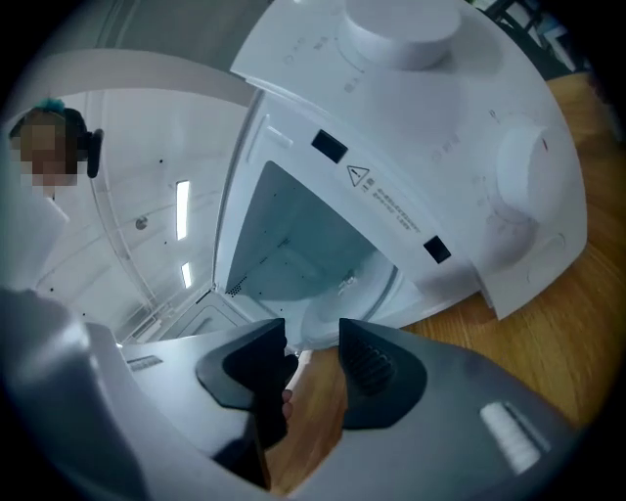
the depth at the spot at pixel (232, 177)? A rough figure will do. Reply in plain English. 0.12 m, roughly.
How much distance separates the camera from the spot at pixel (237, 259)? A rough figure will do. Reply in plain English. Roughly 0.22 m.
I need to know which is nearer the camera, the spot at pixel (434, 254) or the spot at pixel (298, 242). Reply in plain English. That would be the spot at pixel (434, 254).
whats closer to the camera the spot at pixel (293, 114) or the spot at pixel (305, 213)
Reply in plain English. Looks like the spot at pixel (293, 114).
